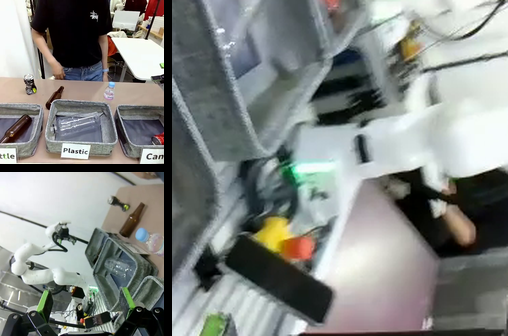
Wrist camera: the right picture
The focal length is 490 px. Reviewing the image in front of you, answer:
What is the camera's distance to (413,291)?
116.8 cm

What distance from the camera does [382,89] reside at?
1.955 m

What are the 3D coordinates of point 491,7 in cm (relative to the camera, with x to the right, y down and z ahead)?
(62.8, -65.6, 188.4)

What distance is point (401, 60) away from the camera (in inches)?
81.76

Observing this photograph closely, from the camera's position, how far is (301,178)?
3.116 ft

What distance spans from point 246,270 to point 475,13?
1.665 metres

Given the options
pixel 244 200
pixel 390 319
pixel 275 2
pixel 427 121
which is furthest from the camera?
pixel 390 319

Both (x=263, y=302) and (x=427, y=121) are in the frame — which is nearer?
(x=263, y=302)

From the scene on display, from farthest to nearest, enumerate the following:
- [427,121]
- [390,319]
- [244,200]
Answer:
[390,319]
[427,121]
[244,200]

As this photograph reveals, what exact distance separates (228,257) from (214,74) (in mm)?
325

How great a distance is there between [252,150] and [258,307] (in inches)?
18.12

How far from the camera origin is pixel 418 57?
2.283 m

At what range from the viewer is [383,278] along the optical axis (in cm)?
109.2

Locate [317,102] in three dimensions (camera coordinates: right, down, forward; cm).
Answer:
(-9.4, -28.2, 209.2)

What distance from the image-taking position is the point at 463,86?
3253 millimetres

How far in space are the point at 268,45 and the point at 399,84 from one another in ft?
4.749

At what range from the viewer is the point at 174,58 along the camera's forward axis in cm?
36.9

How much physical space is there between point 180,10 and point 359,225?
826 millimetres

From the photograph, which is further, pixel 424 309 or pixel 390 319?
pixel 424 309

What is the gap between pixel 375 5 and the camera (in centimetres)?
192.4

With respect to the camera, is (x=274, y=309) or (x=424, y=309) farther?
(x=424, y=309)

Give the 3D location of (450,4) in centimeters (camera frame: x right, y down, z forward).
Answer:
(46.0, -66.6, 190.9)

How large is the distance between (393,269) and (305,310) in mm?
538
